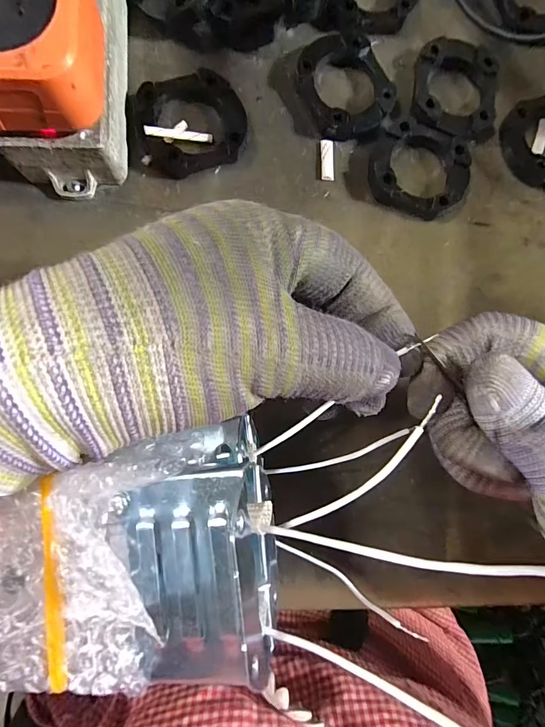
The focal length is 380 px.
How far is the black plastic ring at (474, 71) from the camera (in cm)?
22.8
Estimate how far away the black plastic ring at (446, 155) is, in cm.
22.3
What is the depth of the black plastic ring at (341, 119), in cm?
22.1
